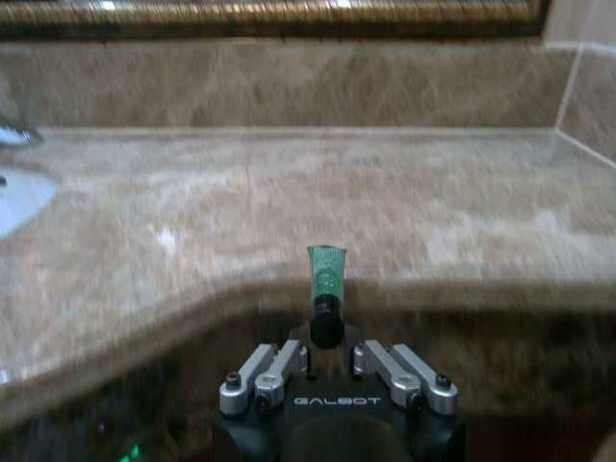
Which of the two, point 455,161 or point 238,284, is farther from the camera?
point 455,161

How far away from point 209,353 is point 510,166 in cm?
51.7

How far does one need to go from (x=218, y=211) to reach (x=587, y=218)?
1.625 ft

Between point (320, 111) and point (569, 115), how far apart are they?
19.04 inches

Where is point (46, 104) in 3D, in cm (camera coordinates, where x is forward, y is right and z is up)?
(64.0, -54.3, 20.3)

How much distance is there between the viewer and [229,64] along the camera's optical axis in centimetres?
60.7

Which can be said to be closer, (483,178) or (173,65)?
(483,178)

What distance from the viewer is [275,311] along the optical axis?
0.362 meters

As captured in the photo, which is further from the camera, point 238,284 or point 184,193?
point 184,193

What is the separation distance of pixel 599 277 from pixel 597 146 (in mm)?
318

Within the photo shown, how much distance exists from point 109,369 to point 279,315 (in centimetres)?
17.1

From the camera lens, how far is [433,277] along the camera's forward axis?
34.4cm

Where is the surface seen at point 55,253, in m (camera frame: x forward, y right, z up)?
(0.367, -0.302, -0.015)

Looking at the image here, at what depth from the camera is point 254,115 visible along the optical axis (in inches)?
25.07

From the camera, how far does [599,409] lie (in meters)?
0.445

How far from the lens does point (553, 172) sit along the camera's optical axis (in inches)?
19.98

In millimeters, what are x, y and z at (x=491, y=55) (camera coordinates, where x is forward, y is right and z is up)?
(590, 342, 258)

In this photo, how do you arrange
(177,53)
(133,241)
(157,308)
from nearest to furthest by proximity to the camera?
(157,308) < (133,241) < (177,53)

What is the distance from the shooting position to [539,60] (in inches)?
23.24

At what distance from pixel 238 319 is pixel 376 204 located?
0.222 meters

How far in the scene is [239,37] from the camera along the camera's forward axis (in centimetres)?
59.1

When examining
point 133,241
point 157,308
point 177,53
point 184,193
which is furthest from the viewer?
point 177,53

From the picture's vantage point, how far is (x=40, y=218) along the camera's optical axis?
16.46 inches
